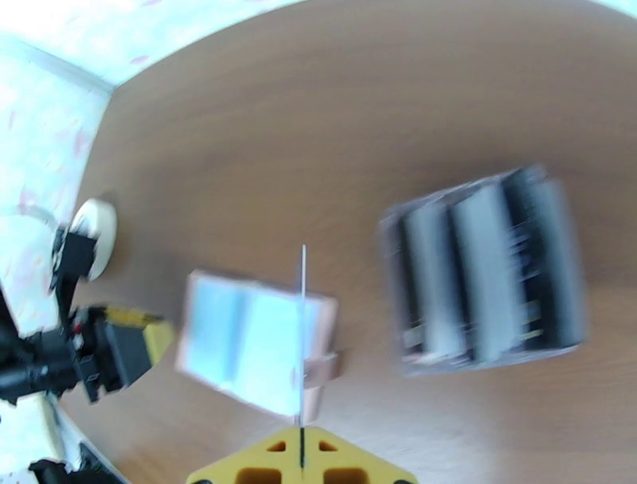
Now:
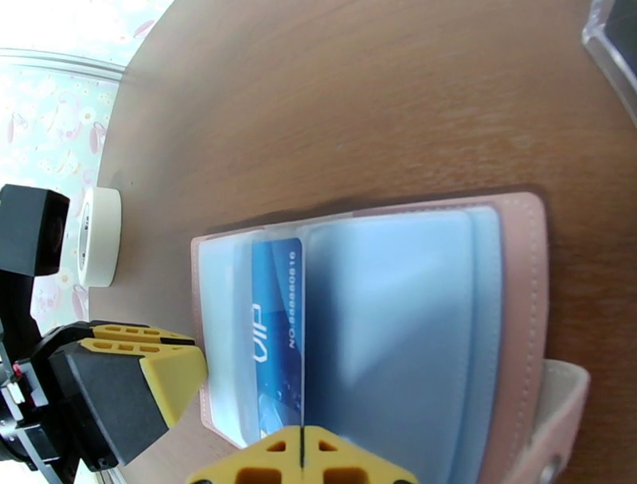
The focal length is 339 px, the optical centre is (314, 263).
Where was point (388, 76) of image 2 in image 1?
[299, 225]
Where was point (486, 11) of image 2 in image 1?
[347, 205]
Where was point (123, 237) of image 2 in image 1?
[116, 246]
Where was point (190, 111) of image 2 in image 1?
[189, 185]
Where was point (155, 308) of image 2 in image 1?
[150, 301]
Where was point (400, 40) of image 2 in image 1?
[308, 209]
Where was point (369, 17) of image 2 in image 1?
[299, 187]
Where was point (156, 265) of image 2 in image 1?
[154, 275]
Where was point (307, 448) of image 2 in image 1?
on the gripper
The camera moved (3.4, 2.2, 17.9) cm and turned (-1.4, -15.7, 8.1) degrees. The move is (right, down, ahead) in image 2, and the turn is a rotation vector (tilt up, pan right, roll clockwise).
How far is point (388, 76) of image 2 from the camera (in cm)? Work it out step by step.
Match in image 1: (299, 225)
Lens distortion: too large to triangulate
Estimated depth ≈ 10.1 cm
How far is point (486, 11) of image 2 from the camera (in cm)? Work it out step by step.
Match in image 1: (347, 205)
Lens distortion: too large to triangulate
Estimated depth ≈ 7.3 cm
